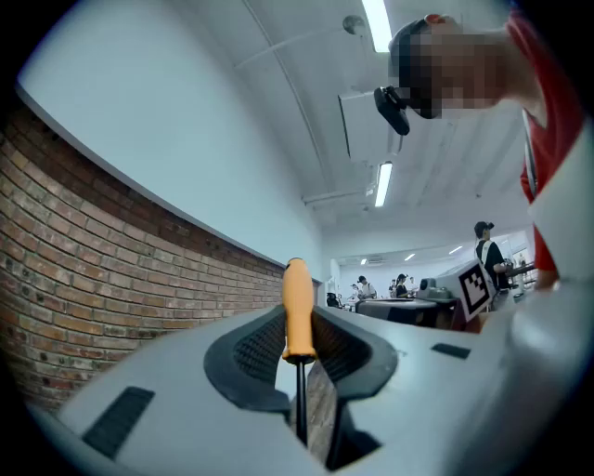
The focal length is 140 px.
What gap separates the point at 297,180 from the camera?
2.484 meters

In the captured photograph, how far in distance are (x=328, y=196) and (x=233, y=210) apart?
204.4 cm

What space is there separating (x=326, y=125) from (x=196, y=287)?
2.438 metres

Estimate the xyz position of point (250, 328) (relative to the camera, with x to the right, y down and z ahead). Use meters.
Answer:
(-0.026, 0.049, 0.068)

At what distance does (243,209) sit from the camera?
1053mm

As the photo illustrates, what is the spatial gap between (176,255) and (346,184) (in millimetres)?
3050

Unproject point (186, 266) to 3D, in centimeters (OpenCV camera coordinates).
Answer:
(-65.7, 16.1, 69.9)

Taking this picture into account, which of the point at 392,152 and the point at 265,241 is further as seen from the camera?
the point at 392,152

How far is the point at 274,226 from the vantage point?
4.933ft

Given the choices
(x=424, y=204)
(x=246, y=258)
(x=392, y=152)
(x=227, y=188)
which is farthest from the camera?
(x=424, y=204)

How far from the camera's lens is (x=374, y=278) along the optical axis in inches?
164.17

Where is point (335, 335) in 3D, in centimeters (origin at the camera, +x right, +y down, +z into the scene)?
(2.2, 5.5, 7.0)

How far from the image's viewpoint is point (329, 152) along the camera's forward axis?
215.6 cm

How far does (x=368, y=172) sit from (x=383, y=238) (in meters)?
1.930

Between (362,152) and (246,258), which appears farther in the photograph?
(362,152)

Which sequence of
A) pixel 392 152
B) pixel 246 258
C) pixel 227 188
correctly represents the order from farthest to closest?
pixel 392 152
pixel 246 258
pixel 227 188

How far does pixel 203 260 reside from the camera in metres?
0.821

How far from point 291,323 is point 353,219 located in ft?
13.377

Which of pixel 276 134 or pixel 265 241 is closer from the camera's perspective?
pixel 265 241

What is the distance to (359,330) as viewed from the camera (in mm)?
60

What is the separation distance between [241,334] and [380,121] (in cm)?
208.5

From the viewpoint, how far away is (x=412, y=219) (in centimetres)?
324.5

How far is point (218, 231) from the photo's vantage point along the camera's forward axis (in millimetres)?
825
